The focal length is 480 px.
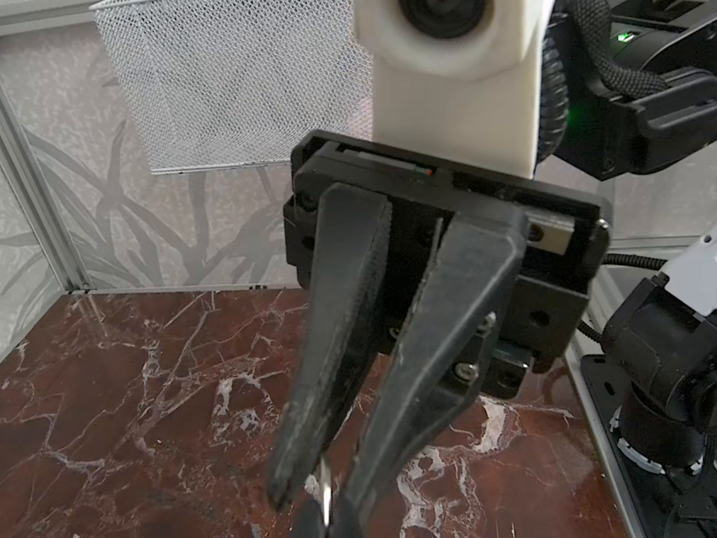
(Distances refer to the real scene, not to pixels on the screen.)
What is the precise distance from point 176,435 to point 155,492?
0.06 metres

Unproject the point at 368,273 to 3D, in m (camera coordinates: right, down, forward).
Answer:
(0.002, 0.001, 0.132)

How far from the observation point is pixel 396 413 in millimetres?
110

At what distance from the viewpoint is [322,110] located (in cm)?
56.8

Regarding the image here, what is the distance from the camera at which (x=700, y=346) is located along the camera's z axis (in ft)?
1.12

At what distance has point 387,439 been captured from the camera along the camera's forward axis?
0.11m

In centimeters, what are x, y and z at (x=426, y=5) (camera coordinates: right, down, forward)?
(1.4, -5.1, 9.8)

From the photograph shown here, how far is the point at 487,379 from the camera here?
0.17 meters

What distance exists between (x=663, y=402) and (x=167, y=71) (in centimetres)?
56.4

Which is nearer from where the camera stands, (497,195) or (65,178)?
(497,195)

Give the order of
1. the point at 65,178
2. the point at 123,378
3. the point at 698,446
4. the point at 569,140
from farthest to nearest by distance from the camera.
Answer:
1. the point at 65,178
2. the point at 123,378
3. the point at 698,446
4. the point at 569,140

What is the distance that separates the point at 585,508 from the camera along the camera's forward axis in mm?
409

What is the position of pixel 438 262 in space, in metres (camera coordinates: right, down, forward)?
(0.021, -0.002, 0.128)

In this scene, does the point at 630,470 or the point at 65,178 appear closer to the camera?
the point at 630,470

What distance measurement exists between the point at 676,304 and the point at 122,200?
70.4cm

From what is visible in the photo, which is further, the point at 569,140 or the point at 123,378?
the point at 123,378

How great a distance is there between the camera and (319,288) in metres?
0.13

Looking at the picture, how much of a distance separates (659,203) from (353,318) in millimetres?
679

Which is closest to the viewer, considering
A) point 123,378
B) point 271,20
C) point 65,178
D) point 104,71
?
point 271,20

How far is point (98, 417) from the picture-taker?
0.53 metres

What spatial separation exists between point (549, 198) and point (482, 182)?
0.02 meters

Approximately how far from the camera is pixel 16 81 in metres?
0.62

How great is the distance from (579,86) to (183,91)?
475 millimetres
